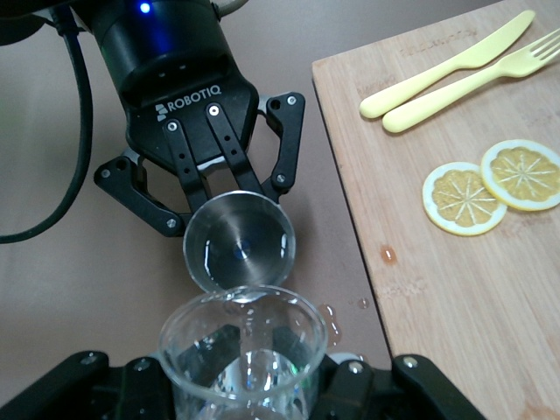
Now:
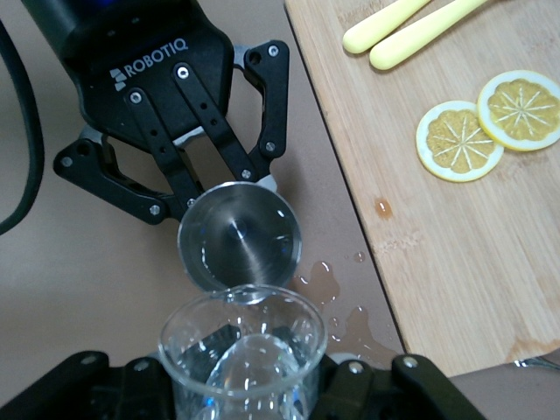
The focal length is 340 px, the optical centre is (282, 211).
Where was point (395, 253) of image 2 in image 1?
[399, 299]
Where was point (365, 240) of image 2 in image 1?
[370, 287]
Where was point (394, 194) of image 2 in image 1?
[399, 243]
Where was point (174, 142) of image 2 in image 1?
[198, 167]
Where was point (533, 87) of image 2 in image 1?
[533, 155]
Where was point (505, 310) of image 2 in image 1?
[513, 370]
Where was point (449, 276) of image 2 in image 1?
[452, 328]
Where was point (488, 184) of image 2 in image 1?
[493, 239]
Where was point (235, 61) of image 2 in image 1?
[259, 107]
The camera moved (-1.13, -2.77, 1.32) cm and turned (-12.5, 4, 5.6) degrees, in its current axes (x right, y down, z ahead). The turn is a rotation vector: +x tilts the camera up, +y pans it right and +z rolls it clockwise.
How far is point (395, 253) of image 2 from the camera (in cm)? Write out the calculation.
Same point in image 1: (399, 299)
Lens distortion: small
Without the rotation = (399, 299) rotated by (12.5, -4, -5.6) degrees = (374, 212)
Disparity in y = 212 - 253 = -41 px
Pixels from centre = 212 - 211 = 1 px
Depth = (focal length · move down - pixels from centre · move ahead) / disparity = (340 · (-2.77) - 1 · 1.32) / (-41) = (-941.8 - 1.32) / (-41) = -943.12 / (-41) = 23.0 cm
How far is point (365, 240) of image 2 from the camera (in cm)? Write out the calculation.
Same point in image 1: (370, 287)
Lens distortion: small
Without the rotation = (370, 287) rotated by (12.5, -4, -5.6) degrees = (347, 204)
Disparity in y = 204 - 240 = -36 px
Pixels from centre = 204 - 211 = -7 px
Depth = (focal length · move down - pixels from centre · move ahead) / disparity = (340 · (-2.77) - (-7) · 1.32) / (-36) = (-941.8 - (-9.24)) / (-36) = -932.56 / (-36) = 25.9 cm
